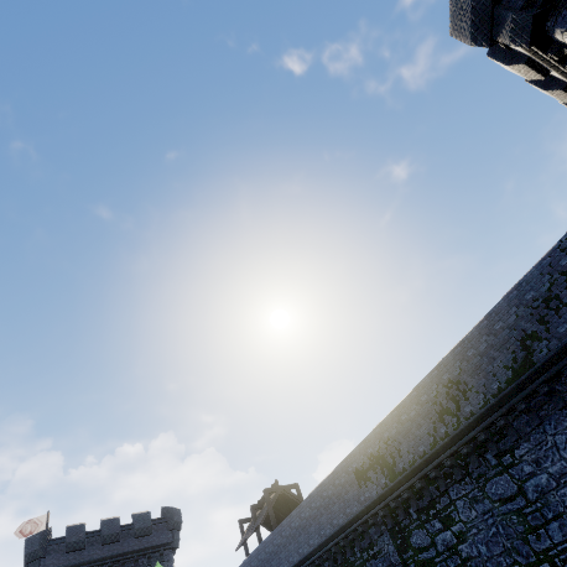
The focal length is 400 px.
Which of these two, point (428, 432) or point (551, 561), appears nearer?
point (551, 561)

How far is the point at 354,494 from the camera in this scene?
19497 mm

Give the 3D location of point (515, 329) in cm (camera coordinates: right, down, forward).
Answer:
(800, 162, 1334)

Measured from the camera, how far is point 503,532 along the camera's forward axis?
1334 centimetres

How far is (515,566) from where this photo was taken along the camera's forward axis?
12846 millimetres

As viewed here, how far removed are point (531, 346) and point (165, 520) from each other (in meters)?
34.4

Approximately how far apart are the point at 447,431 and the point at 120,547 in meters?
30.3

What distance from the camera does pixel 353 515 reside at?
63.4 feet

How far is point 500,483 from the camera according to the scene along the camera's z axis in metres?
13.6

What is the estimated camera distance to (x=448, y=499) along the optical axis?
50.4 ft

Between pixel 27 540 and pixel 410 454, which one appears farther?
pixel 27 540

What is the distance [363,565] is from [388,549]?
2.33 m

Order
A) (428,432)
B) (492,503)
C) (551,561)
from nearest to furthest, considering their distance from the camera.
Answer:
(551,561), (492,503), (428,432)

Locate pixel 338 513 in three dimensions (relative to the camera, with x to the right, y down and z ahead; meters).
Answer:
(2.97, 12.27, 20.42)

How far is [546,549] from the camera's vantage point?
1210 cm

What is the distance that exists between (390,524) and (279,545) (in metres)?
11.2

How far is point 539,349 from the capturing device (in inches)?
496

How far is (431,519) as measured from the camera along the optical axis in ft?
52.4

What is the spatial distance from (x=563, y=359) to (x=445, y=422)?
5148 millimetres

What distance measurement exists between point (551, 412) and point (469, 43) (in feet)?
40.2

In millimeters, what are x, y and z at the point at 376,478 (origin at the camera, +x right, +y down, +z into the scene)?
(4479, 9305, 18267)

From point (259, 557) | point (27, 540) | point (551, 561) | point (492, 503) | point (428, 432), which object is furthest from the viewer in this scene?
point (27, 540)
